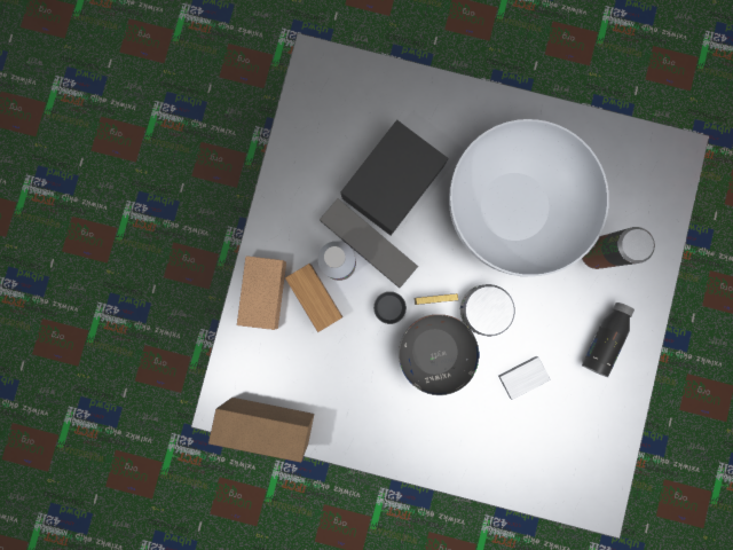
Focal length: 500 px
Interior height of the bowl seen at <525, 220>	7.7 centimeters
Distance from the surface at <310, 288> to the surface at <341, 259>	11.8 centimeters
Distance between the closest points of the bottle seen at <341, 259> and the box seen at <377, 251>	0.6 centimeters
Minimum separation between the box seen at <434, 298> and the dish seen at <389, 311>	1.6 centimeters
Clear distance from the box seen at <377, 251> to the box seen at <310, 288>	6.5 centimeters
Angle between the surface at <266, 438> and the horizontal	0 degrees
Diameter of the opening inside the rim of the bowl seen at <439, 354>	12.5 centimeters
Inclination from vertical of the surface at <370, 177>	90 degrees
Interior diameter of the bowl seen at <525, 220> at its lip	23.9 centimeters
